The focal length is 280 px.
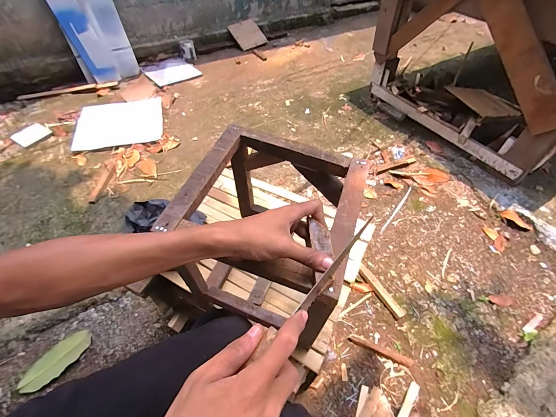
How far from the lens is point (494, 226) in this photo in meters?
1.21

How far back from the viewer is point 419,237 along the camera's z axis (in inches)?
46.18

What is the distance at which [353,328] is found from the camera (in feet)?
3.08

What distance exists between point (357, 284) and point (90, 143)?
5.390 feet

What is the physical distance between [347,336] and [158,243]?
81.2cm

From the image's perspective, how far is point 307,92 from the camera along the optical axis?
1834mm

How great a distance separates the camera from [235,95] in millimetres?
1777

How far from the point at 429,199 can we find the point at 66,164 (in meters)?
1.72

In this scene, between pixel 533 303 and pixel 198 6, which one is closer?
pixel 533 303

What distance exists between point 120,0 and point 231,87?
874 millimetres

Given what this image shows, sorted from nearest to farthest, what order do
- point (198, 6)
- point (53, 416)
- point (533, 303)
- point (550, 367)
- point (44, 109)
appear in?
1. point (53, 416)
2. point (550, 367)
3. point (533, 303)
4. point (44, 109)
5. point (198, 6)

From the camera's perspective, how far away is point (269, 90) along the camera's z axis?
183.4cm

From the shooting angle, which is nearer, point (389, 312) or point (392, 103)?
point (389, 312)

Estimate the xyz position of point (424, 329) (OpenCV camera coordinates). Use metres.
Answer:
(0.489, 0.406, 0.933)

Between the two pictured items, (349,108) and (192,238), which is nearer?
(192,238)

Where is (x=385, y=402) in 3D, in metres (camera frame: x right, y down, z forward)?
(0.307, 0.554, 0.795)

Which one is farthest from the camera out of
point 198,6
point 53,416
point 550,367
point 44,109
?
point 198,6

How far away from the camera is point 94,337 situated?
2.950ft

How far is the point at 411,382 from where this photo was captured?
84.0cm

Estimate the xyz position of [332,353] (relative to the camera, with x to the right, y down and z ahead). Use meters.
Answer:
(0.172, 0.460, 0.883)

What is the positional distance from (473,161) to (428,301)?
2.709 feet

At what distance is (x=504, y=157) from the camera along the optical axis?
50.30 inches

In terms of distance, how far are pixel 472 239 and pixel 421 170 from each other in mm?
403
